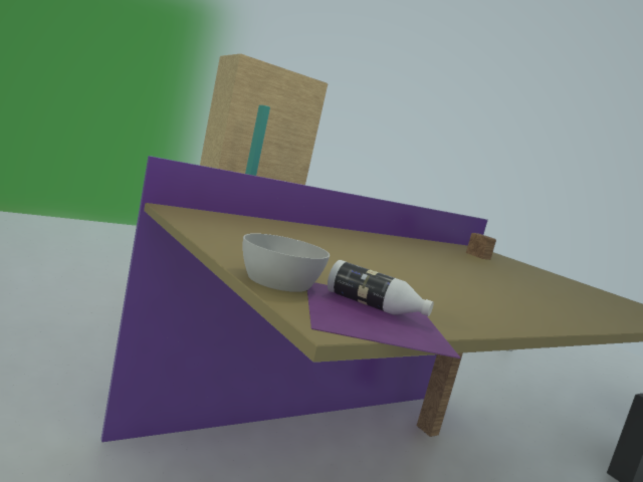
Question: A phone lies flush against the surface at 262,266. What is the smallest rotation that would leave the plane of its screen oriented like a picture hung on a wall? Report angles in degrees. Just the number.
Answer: 18

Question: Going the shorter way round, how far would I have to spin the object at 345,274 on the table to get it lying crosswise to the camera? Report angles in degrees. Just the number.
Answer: 28

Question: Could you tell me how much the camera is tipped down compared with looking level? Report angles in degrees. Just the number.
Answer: 10

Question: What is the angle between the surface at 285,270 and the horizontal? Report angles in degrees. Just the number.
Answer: 73

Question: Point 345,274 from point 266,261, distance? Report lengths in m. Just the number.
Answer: 0.16

